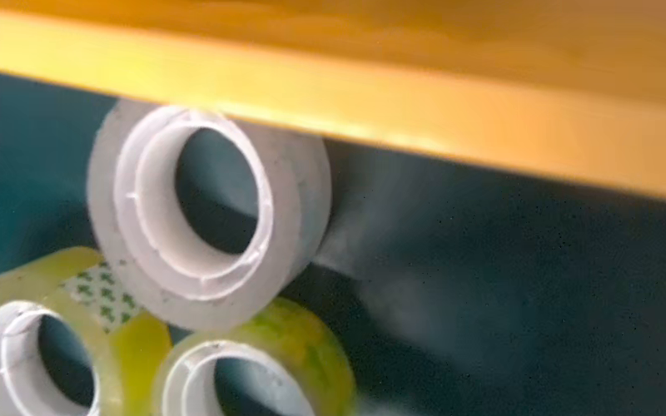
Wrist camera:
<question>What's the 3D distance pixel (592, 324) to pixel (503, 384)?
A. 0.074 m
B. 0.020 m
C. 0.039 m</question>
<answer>B. 0.020 m</answer>
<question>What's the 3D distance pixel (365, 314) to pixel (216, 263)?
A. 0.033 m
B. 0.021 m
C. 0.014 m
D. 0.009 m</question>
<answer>A. 0.033 m</answer>
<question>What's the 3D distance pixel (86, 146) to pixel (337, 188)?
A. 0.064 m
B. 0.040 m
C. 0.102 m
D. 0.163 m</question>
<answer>A. 0.064 m</answer>
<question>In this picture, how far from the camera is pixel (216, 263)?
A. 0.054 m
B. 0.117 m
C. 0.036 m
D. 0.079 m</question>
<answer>B. 0.117 m</answer>
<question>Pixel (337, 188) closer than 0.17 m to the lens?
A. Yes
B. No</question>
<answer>A. Yes</answer>
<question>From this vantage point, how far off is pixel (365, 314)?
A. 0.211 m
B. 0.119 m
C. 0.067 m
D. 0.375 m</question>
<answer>B. 0.119 m</answer>
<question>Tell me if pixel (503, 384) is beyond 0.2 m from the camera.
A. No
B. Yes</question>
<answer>A. No</answer>
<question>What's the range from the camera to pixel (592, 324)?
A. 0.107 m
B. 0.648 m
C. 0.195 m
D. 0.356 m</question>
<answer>A. 0.107 m</answer>
